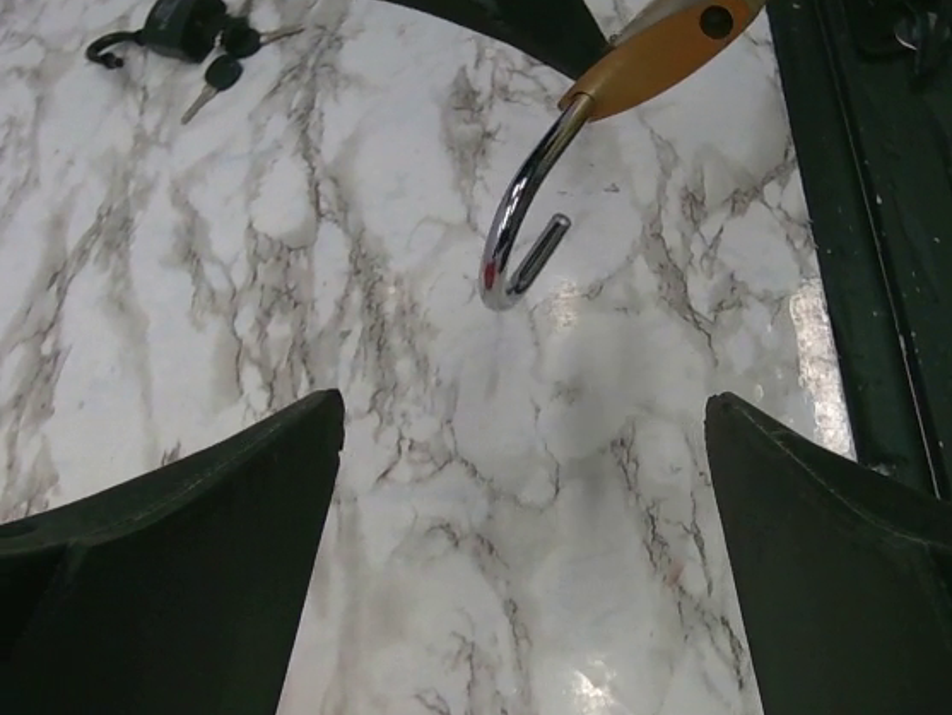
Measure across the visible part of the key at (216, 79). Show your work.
True size ≈ 5.5 cm
Opposite edges: (185, 111), (236, 60)
Size in the image = sqrt((236 - 185)^2 + (111 - 60)^2) = 72 px
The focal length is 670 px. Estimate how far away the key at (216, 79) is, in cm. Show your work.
Depth = focal length * true size / size in the image = 670 * 5.5 / 72 = 51.2 cm
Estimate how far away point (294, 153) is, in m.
0.468
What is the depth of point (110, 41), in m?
0.539
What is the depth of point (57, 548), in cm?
7.0
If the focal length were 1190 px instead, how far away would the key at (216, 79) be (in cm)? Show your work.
Depth = focal length * true size / size in the image = 1190 * 5.5 / 72 = 90.9 cm
